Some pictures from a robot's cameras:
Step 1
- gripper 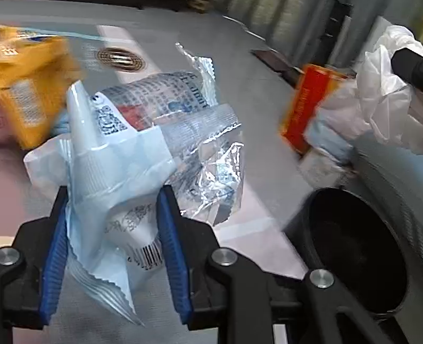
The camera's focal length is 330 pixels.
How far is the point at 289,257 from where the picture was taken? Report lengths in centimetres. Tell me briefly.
That's 35.8 centimeters.
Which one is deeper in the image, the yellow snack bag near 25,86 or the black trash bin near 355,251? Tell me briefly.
The black trash bin lies farther out.
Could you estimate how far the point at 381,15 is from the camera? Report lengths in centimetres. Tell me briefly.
It's roughly 173.2 centimeters from the lens.
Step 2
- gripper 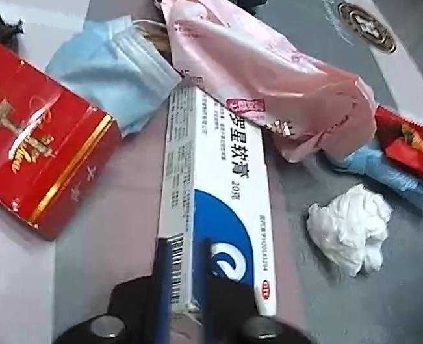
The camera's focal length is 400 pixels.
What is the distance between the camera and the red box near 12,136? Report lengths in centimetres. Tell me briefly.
That's 14.9 centimeters.
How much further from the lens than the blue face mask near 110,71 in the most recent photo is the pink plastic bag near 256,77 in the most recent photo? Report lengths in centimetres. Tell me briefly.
2.8 centimeters, approximately.
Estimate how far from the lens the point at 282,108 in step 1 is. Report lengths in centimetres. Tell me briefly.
The depth is 169.1 centimeters.
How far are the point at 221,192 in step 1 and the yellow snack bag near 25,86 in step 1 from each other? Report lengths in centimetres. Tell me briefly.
Close to 20.3 centimeters.
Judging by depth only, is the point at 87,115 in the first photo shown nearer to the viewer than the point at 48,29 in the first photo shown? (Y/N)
Y
